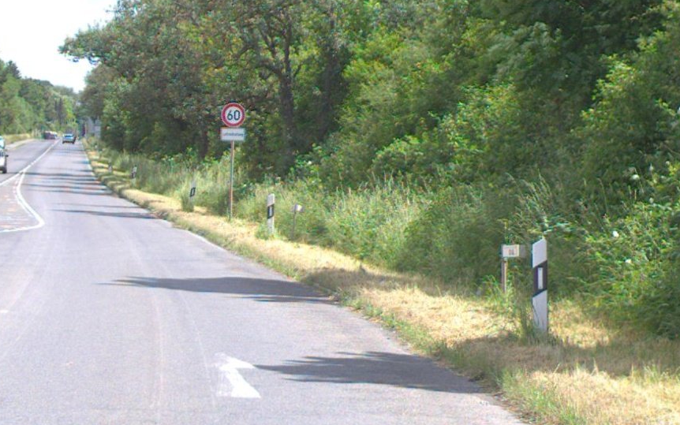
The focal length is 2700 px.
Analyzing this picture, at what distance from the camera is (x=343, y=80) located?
260 ft

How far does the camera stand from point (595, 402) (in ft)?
54.0

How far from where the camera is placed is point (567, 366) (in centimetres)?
1963

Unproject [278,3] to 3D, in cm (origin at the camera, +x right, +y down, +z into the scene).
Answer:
(-175, -588, 7666)

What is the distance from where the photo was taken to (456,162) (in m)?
50.9

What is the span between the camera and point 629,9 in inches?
1392

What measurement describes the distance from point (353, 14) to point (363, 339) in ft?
167

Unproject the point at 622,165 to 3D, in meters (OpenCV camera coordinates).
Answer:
(3.27, -0.54, 31.51)

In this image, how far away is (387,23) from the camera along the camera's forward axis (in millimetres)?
78563

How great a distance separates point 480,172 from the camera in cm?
4694

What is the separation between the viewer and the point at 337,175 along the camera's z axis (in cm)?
6592

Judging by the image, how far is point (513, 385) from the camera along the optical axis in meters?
19.8

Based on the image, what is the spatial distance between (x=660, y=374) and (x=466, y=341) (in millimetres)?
4805

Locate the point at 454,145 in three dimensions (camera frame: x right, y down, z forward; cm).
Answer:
(217, -127, 5127)

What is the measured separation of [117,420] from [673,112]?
16.1m
